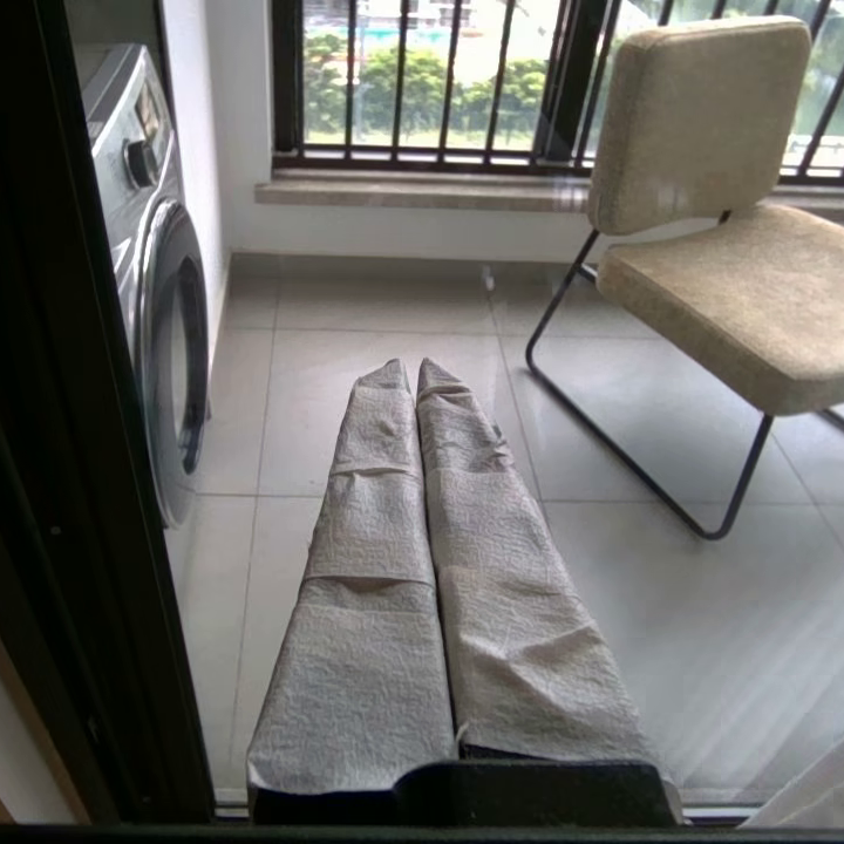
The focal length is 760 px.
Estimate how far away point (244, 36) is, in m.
1.691
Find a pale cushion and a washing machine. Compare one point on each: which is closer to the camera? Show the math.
Pale cushion: pixel (807, 312), depth: about 140.4 cm
Washing machine: pixel (129, 124), depth: about 93.1 cm
Comparison: 93.1 < 140.4
Closer to the camera: washing machine
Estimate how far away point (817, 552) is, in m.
1.484
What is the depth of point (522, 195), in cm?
196.9
